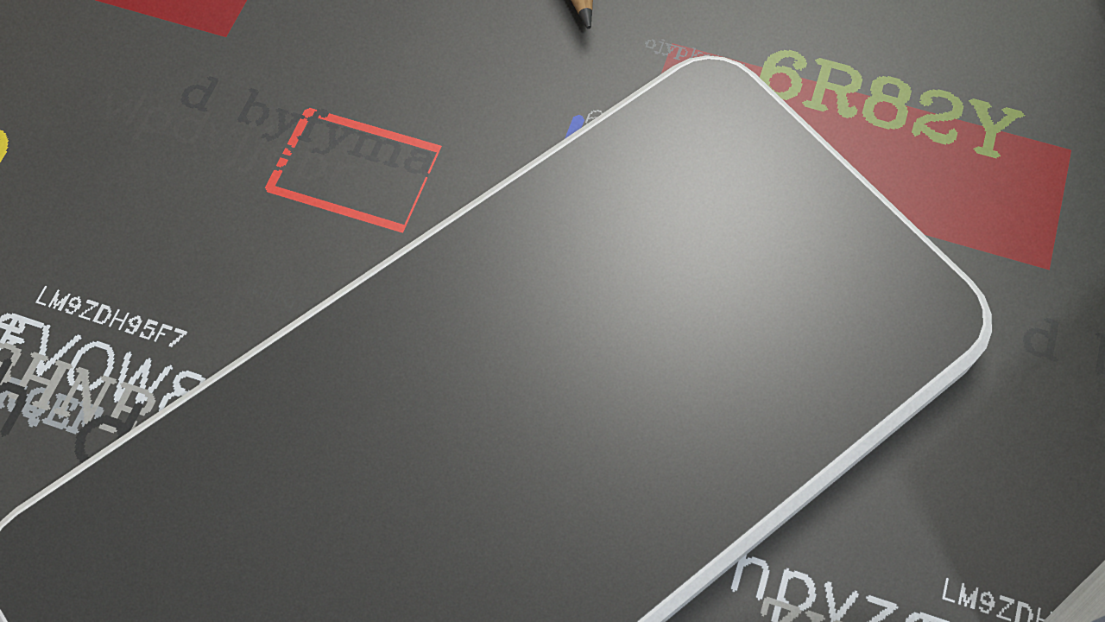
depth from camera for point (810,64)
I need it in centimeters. 22.8 centimetres
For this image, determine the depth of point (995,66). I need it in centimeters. 22.8 centimetres
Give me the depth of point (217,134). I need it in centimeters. 22.3 centimetres
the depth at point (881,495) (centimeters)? 19.2 centimetres
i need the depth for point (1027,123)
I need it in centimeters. 22.2 centimetres
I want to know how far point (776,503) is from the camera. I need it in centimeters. 18.3 centimetres
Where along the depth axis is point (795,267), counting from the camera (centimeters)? 20.1 centimetres
